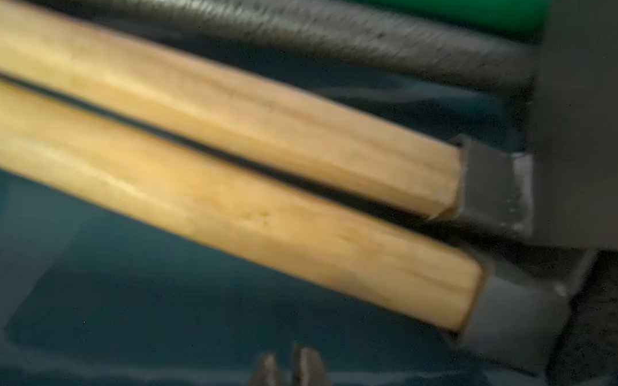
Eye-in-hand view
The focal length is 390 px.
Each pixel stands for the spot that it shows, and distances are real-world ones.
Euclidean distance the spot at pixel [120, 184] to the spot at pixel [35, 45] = 1.7 inches
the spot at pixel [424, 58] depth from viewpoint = 5.9 inches
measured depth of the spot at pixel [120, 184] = 4.1 inches
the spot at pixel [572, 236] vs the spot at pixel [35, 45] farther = the spot at pixel [572, 236]
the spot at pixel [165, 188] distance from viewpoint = 4.2 inches
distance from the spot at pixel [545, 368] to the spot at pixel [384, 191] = 2.9 inches
